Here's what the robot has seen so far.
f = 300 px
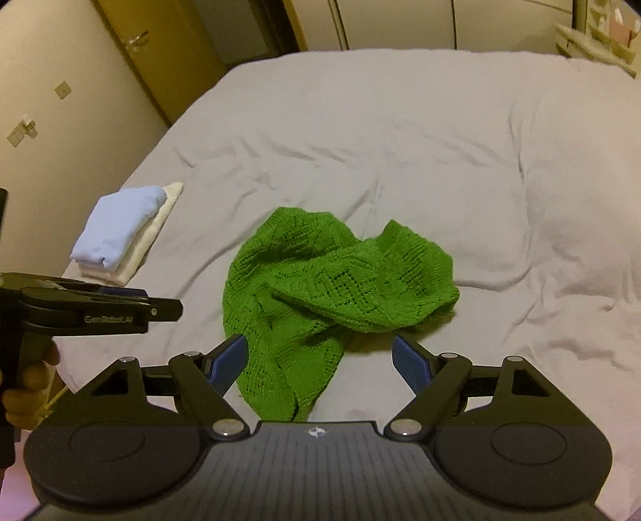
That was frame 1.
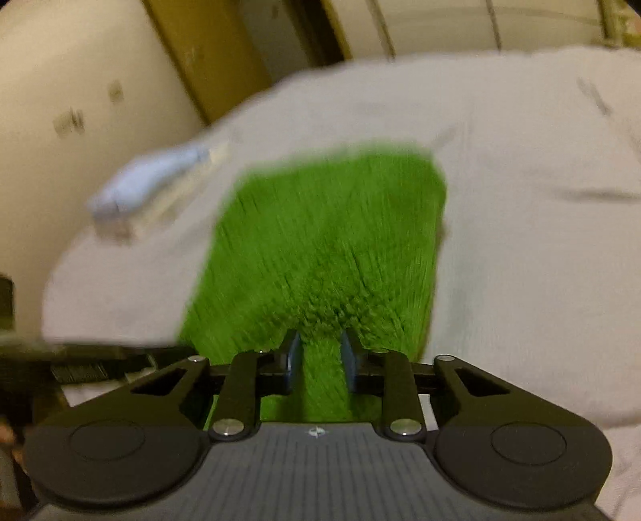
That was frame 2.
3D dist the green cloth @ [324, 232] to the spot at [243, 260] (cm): 8
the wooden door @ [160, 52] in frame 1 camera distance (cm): 130
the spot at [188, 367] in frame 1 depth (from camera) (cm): 9
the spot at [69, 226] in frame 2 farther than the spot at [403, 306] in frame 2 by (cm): 91
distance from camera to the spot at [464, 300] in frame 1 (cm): 38
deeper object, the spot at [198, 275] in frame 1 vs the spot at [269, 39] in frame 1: spot at [269, 39] in frame 1
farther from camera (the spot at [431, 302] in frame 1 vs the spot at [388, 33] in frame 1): spot at [388, 33] in frame 1
